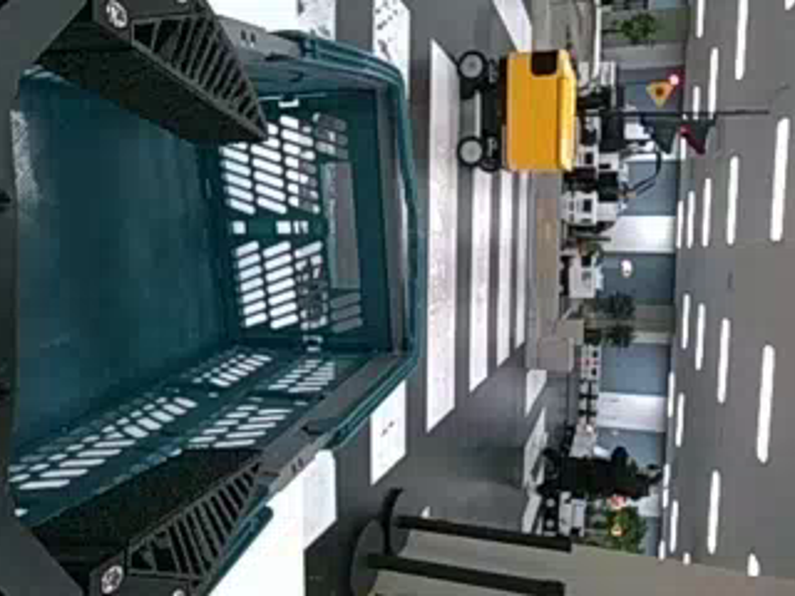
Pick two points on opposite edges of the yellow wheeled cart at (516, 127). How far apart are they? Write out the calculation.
Actual size ≈ 71.2 cm
Edges: (516, 53), (516, 170)
Size in the image = 170 - 53 = 117 px
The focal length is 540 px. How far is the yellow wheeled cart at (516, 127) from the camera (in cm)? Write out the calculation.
Depth = focal length × actual size / size in the image = 540 × 71.2 / 117 = 328.6 cm
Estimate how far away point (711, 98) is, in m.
9.488
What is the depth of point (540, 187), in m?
6.802
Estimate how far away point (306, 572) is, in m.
1.955
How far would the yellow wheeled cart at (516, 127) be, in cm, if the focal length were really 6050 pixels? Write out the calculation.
Depth = focal length × actual size / size in the image = 6050 × 71.2 / 117 = 3681.7 cm
